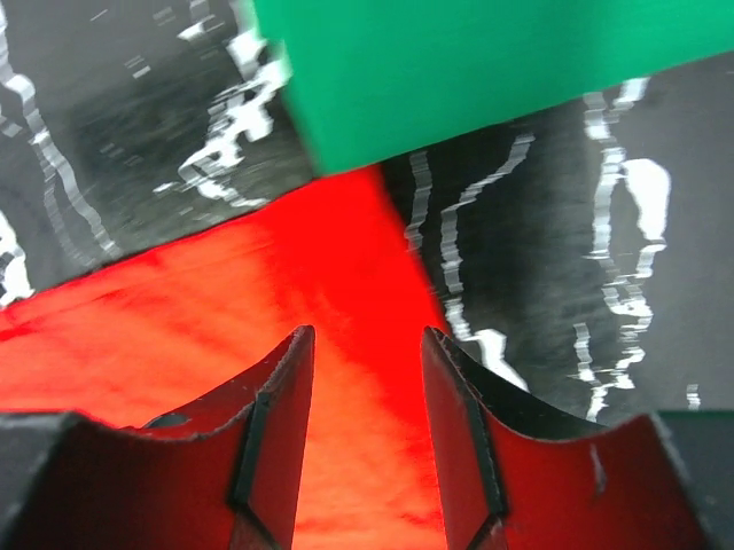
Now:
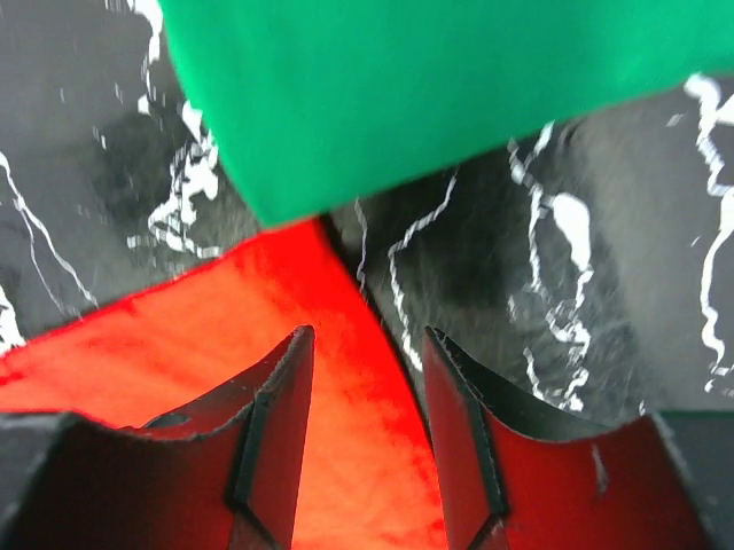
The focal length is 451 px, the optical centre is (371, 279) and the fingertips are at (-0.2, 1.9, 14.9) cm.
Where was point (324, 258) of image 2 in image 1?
[378, 213]
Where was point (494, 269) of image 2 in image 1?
[557, 235]
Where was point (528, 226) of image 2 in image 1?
[595, 189]
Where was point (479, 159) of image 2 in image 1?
[556, 115]
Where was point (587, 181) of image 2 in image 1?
[671, 145]
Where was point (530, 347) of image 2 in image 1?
[584, 321]
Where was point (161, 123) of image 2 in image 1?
[210, 54]
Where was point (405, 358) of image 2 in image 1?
[451, 326]
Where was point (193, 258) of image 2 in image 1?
[230, 208]
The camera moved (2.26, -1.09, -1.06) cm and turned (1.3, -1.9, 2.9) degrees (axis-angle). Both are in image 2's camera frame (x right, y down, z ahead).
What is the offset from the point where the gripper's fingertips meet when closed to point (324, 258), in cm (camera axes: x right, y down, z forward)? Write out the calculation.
Same point in image 1: (378, 213)
Lens distortion: small
Without the rotation = (378, 213) rotated by (-1.3, 1.9, -2.9) degrees = (390, 223)
Shift in x = 390 - 324 = 66 px
Pixels from centre = 390 - 371 = 19 px
Depth = (focal length · move right - pixels from centre · move ahead) / shift = (451 · 2.26 - 19 · (-1.06)) / 66 = (1019.26 - (-20.14)) / 66 = 1039.4 / 66 = 15.7 cm
Right of the camera = (x - centre x) · depth / focal length = (324 - 371) · 15.7 / 451 = -1.6 cm
Down from the camera = (y - centre y) · depth / focal length = (258 - 279) · 15.7 / 451 = -0.7 cm
From the fingertips = (right, down, depth) - fingertips = (-1.6, -0.7, 15.7) - (-0.2, 1.9, 14.9) = (-1.4, -2.6, 0.8) cm
Between the fingers? no
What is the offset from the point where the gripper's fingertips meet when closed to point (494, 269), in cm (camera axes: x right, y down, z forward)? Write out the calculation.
Same point in image 1: (557, 235)
Lens distortion: small
Without the rotation = (557, 235) rotated by (-1.3, 1.9, -2.9) degrees = (572, 235)
Shift in x = 572 - 494 = 78 px
Pixels from centre = 572 - 371 = 201 px
Depth = (focal length · move right - pixels from centre · move ahead) / shift = (451 · 2.26 - 201 · (-1.06)) / 78 = (1019.26 - (-213.06)) / 78 = 1232.32 / 78 = 15.8 cm
Right of the camera = (x - centre x) · depth / focal length = (494 - 371) · 15.8 / 451 = 4.3 cm
Down from the camera = (y - centre y) · depth / focal length = (269 - 279) · 15.8 / 451 = -0.4 cm
From the fingertips = (right, down, depth) - fingertips = (4.3, -0.4, 15.8) - (-0.2, 1.9, 14.9) = (4.5, -2.3, 0.9) cm
Between the fingers? no
